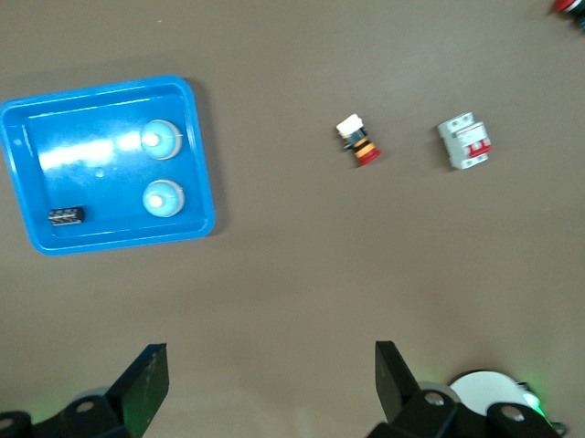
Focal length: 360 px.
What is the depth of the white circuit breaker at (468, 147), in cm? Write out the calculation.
Real size ≈ 7.6 cm
Edges: (456, 117), (475, 164)
Size in pixels = sqrt((475 - 456)^2 + (164 - 117)^2) = 51 px
Distance from the camera = focal length * real size / size in pixels = 360 * 7.6 / 51 = 53.6 cm
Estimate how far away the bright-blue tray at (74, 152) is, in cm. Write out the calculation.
Real size ≈ 32.7 cm
Edges: (14, 182), (203, 153)
Size in pixels = sqrt((203 - 14)^2 + (182 - 153)^2) = 191 px
Distance from the camera = focal length * real size / size in pixels = 360 * 32.7 / 191 = 61.6 cm
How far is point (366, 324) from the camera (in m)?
0.64
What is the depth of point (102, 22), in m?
0.56
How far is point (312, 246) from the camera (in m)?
0.62
